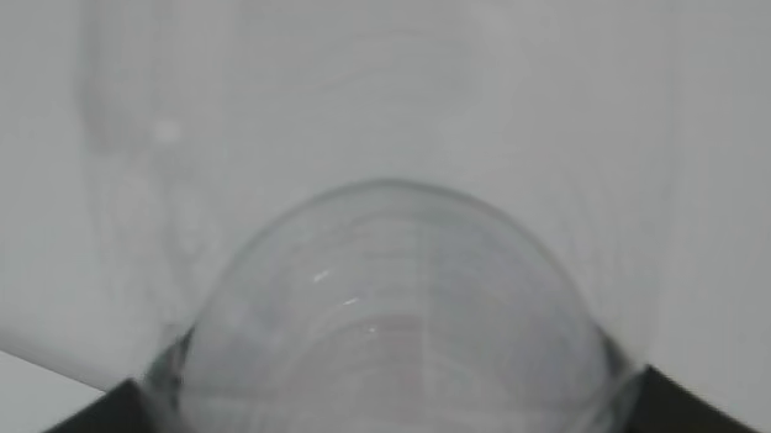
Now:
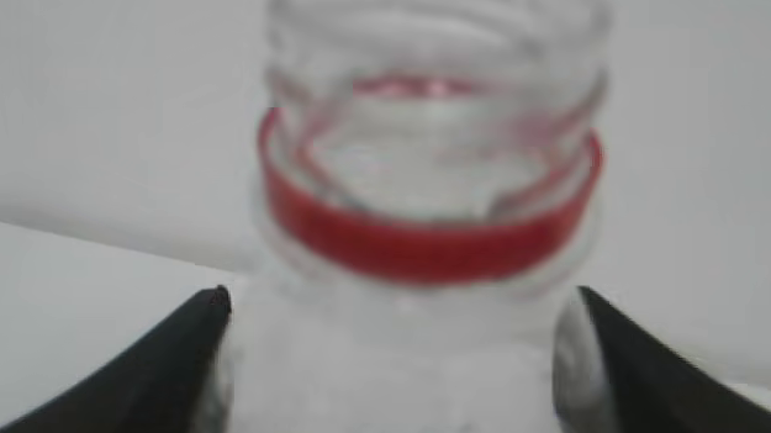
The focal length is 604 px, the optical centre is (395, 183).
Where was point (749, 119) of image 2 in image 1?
out of view
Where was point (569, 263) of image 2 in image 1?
out of view
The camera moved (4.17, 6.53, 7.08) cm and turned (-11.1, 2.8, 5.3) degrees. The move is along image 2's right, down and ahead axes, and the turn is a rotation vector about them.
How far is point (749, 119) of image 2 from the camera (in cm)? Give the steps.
In image 1: out of view, so can't triangulate
Estimated depth ≈ 26.4 cm
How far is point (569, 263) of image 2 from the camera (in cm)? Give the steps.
In image 1: out of view, so can't triangulate
Estimated depth ≈ 32.6 cm
